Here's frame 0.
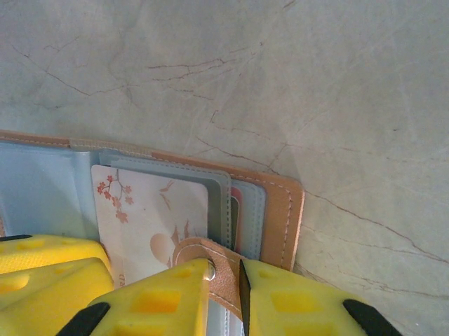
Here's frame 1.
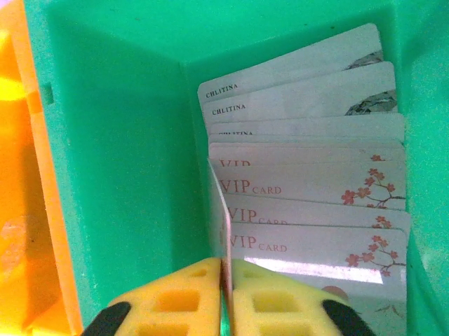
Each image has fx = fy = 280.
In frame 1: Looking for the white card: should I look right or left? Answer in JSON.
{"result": "right"}

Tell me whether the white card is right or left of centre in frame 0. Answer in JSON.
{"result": "left"}

